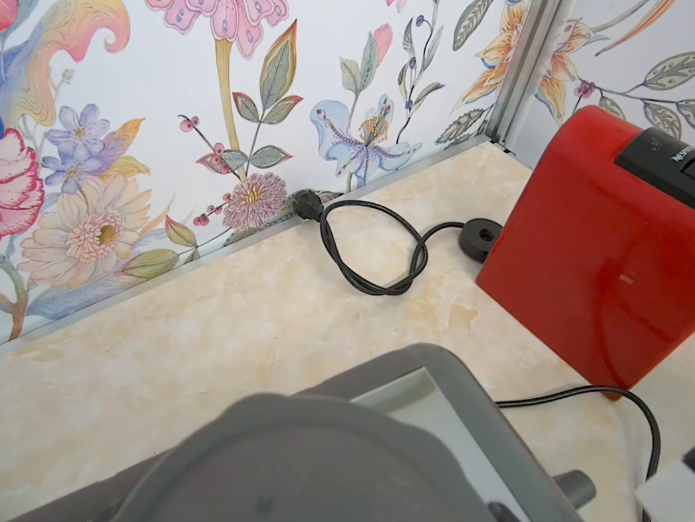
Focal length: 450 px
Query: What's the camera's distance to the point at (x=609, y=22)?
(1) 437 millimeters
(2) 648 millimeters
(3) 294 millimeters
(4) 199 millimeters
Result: 2
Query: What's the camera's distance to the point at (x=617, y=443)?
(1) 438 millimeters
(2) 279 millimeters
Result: 1
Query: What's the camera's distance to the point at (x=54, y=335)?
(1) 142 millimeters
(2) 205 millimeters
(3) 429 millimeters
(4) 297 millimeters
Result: 3
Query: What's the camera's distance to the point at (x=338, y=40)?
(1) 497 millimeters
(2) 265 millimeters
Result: 1
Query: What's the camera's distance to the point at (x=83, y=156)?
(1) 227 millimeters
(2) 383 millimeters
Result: 2
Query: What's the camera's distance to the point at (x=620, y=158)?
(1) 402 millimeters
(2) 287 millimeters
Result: 1
